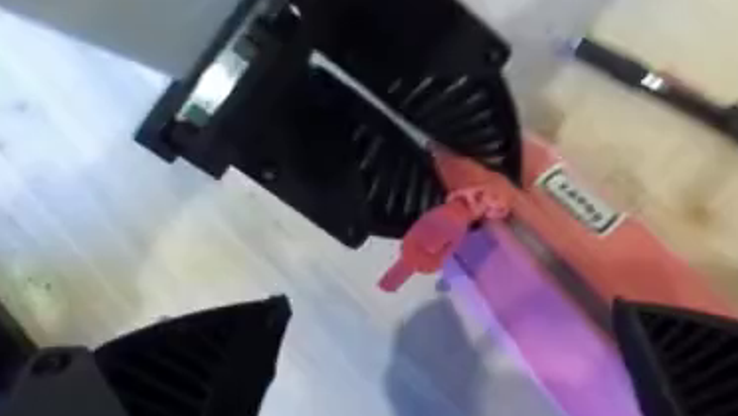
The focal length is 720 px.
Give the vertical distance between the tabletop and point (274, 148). 5.2 in
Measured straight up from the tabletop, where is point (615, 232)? 1.8 in
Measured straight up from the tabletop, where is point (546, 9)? 0.0 in
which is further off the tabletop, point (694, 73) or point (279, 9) point (279, 9)
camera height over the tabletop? 13.6 in
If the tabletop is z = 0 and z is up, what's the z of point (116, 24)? 7.9 in
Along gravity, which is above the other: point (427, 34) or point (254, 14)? point (254, 14)
